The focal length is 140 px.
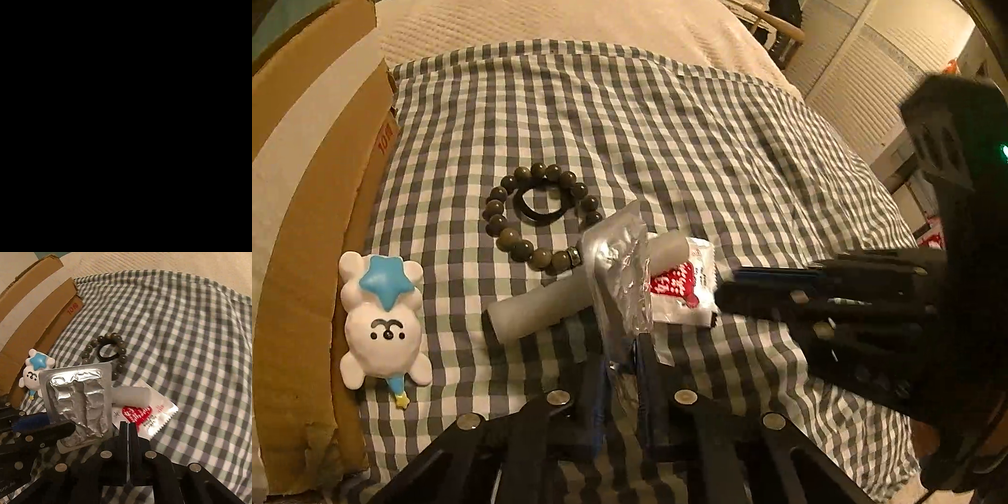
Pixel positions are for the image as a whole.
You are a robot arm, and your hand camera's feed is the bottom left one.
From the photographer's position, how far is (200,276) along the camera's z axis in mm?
208

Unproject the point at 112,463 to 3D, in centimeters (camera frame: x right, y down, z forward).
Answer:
(-0.8, 4.8, 7.2)

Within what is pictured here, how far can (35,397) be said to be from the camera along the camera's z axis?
203mm

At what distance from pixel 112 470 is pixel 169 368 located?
0.445 ft

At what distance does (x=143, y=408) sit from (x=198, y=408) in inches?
2.35

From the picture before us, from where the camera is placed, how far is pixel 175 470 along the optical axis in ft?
0.21

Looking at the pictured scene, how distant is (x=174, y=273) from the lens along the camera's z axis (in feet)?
0.72

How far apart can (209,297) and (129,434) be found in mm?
241

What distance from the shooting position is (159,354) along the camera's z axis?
0.604 feet

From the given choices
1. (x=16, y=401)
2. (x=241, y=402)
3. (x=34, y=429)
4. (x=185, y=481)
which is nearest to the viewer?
(x=185, y=481)

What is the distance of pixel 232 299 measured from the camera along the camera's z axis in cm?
18.0

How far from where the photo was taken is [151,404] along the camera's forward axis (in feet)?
0.50

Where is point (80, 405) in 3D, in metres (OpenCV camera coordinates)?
(-0.039, 0.024, 0.119)

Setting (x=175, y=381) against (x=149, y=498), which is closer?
(x=149, y=498)

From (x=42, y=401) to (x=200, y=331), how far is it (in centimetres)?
25.8

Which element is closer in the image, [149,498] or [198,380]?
[149,498]

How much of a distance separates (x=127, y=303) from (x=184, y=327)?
11.2 cm

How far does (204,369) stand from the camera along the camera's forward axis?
0.15 metres

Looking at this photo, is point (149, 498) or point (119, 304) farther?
point (119, 304)

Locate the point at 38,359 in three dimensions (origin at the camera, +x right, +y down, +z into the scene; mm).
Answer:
(-131, -30, 187)

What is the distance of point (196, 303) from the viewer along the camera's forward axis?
19.7 cm

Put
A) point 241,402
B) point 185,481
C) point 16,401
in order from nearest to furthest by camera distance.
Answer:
point 185,481 → point 241,402 → point 16,401

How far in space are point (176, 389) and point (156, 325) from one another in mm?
104
